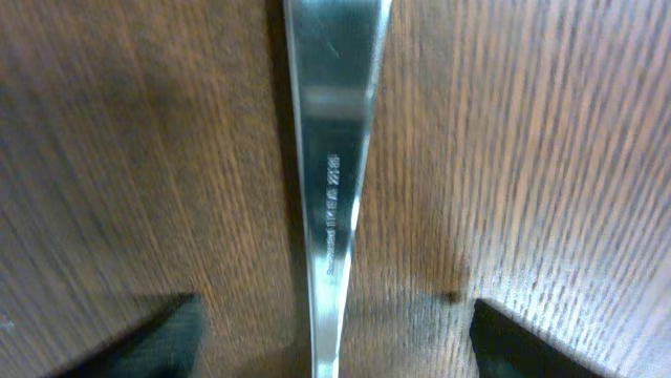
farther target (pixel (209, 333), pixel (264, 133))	Pixel (209, 333).
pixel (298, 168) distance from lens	79 millimeters.
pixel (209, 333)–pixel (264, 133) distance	65 millimeters.
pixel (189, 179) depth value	79 millimeters.
